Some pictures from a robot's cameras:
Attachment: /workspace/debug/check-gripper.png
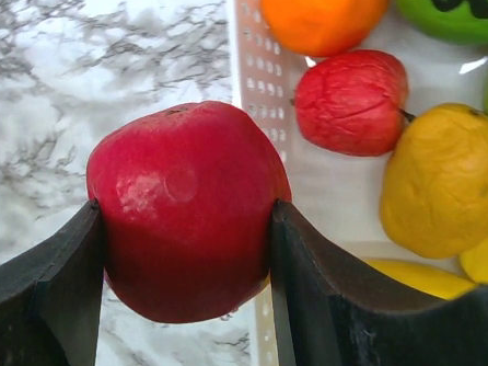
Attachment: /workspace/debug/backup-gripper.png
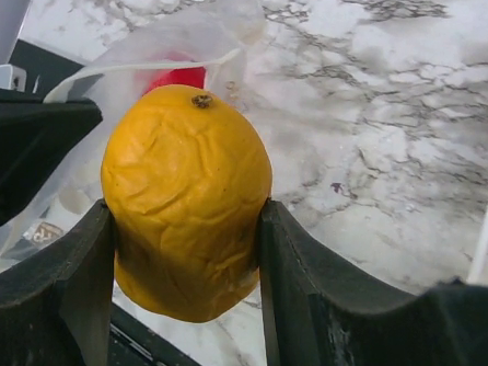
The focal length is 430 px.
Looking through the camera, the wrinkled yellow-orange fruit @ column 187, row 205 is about 4.6 in away.
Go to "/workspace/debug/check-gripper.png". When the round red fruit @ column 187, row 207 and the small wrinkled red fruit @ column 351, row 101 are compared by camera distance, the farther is the small wrinkled red fruit.
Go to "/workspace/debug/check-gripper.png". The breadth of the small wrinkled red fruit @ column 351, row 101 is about 2.4 in.
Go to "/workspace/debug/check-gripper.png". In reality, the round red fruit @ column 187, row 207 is 2.4 in wide.
